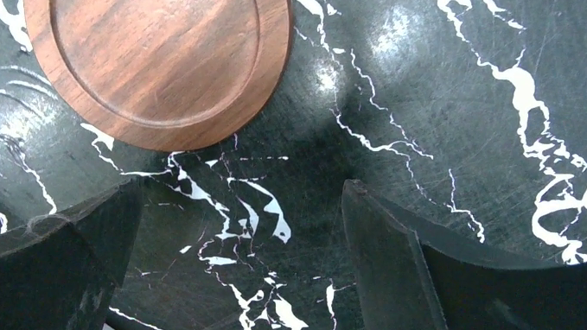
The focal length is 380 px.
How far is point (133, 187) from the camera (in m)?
0.14
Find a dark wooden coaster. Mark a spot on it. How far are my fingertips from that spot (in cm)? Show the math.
Where the fingertips would meet: pixel (239, 188), depth ≈ 14.9 cm
Dark wooden coaster: pixel (158, 36), depth ≈ 12.6 cm
Forward = object depth - fingertip depth = 12.6 - 14.9 = -2.3 cm
Right of the fingertips ≈ -2.6 cm
Down from the fingertips ≈ -5.4 cm
Distance = √(forward² + right² + down²) = √((-2.3)² + (-2.6)² + (-5.4)²) = 6.4 cm
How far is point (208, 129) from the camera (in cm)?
13.7
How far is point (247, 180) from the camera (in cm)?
15.3
